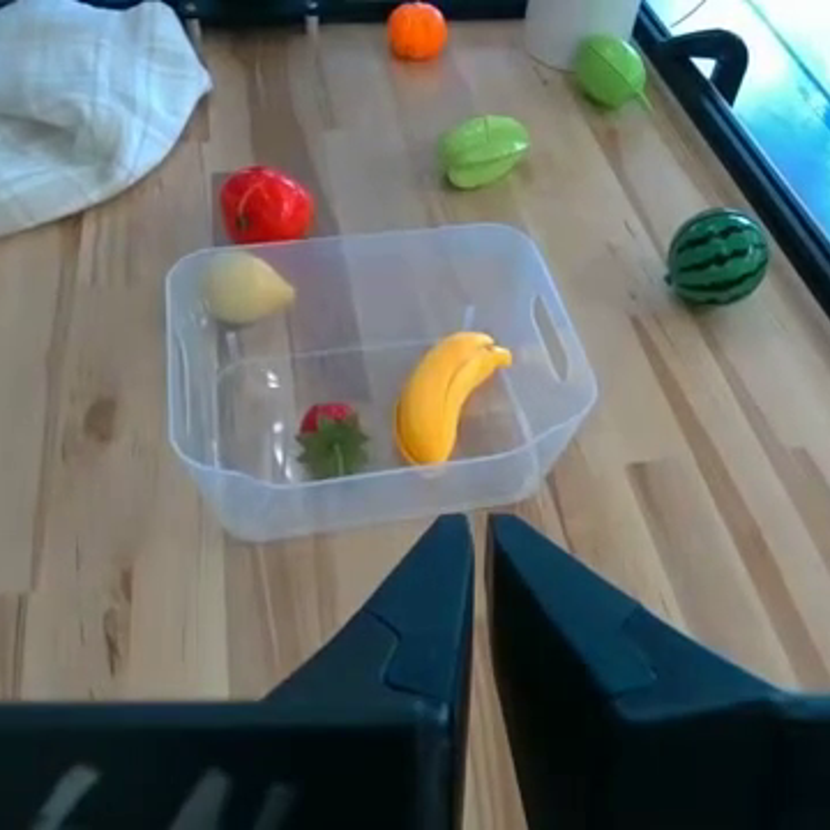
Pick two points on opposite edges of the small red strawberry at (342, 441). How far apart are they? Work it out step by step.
True size ≈ 3.8 cm
Opposite edges: (298, 441), (367, 441)
Size in pixels = 367 - 298 = 69 px
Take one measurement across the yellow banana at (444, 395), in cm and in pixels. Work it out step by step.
True size ≈ 3.6 cm
Opposite edges: (409, 373), (464, 408)
Size in pixels = sqrt((464 - 409)^2 + (408 - 373)^2) = 65 px
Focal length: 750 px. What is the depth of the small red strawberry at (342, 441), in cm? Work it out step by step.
Distance = focal length * true size / size in pixels = 750 * 3.8 / 69 = 41.3 cm
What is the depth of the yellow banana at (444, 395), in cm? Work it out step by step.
Distance = focal length * true size / size in pixels = 750 * 3.6 / 65 = 41.5 cm
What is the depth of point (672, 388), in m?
0.470
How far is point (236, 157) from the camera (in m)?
0.576
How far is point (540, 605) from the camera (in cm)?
7.6
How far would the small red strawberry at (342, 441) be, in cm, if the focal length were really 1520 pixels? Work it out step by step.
Distance = focal length * true size / size in pixels = 1520 * 3.8 / 69 = 83.7 cm
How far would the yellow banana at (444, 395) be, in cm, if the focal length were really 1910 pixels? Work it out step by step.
Distance = focal length * true size / size in pixels = 1910 * 3.6 / 65 = 105.8 cm
